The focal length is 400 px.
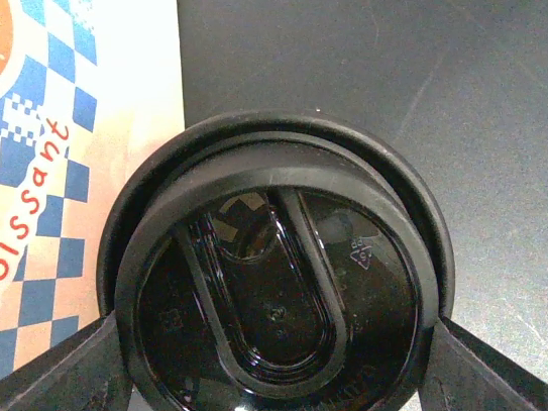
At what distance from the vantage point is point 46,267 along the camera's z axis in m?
0.109

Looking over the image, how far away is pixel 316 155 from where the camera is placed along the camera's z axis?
0.087m

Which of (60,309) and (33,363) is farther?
(60,309)

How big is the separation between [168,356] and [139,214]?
34 millimetres

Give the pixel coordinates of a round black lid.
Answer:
(272,302)

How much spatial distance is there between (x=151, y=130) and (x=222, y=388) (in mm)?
123

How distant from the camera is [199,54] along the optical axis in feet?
0.791

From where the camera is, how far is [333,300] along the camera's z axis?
0.279 ft

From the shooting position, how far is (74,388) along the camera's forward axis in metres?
0.067

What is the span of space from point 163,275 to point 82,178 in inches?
2.30

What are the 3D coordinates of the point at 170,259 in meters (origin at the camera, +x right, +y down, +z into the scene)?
(-0.022, 0.012, 0.085)

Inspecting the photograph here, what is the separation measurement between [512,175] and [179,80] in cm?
19.2

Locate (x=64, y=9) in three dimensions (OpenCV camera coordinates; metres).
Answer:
(-0.065, -0.061, 0.120)

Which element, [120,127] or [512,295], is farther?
[512,295]

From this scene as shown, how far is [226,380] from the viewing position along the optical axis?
8.8 centimetres

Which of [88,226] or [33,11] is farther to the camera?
[88,226]

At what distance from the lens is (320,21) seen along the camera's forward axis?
0.231 metres

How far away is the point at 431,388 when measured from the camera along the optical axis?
84mm
